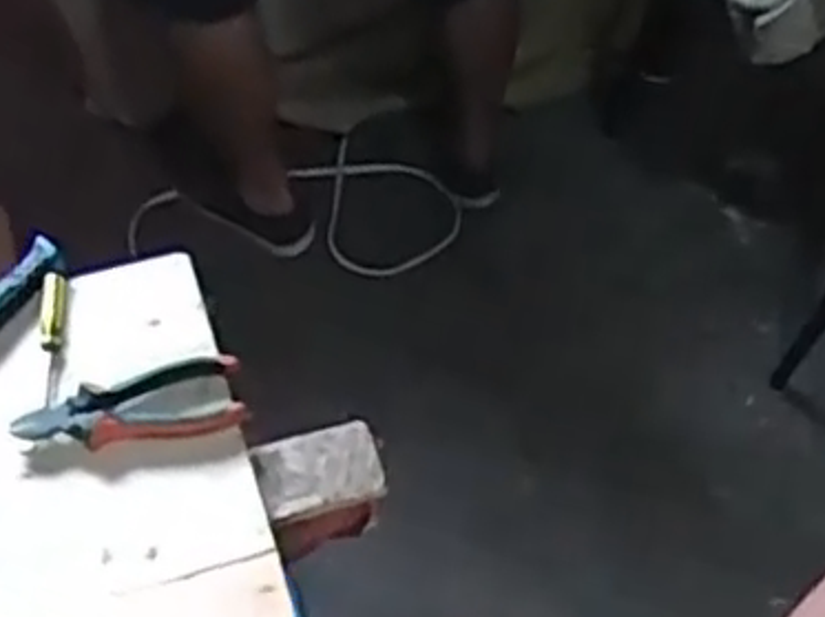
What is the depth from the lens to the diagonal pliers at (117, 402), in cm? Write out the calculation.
Opposite edges: (9, 430), (233, 392)
Real size parallel to the image plane ≈ 17.6 cm
Size in pixels = √((233 − 9)² + (430 − 392)²) = 227 px
Focal length ≈ 1270 px
Distance from the camera = focal length × real size ÷ size in pixels = 1270 × 17.6 ÷ 227 = 98.5 cm
